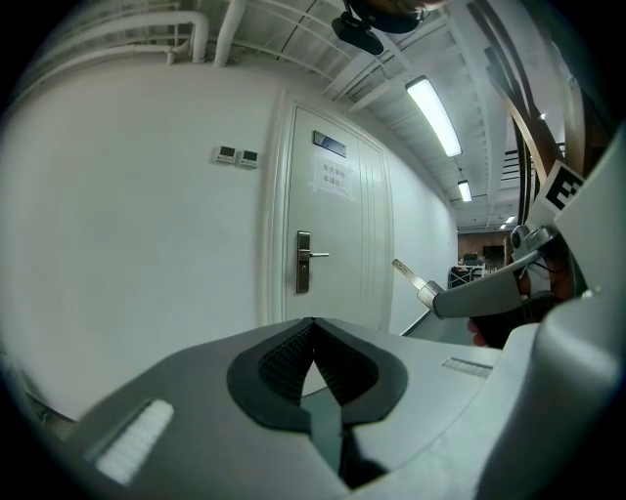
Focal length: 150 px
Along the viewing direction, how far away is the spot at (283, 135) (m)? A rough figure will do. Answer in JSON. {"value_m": 0.69}
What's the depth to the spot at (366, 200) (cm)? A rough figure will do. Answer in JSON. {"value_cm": 104}
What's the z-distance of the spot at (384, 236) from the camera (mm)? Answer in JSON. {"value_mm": 1158}
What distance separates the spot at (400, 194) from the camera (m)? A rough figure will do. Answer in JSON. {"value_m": 1.33}
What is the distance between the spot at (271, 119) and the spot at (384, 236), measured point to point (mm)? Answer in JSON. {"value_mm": 1156}
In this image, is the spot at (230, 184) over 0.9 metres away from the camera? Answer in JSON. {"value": false}
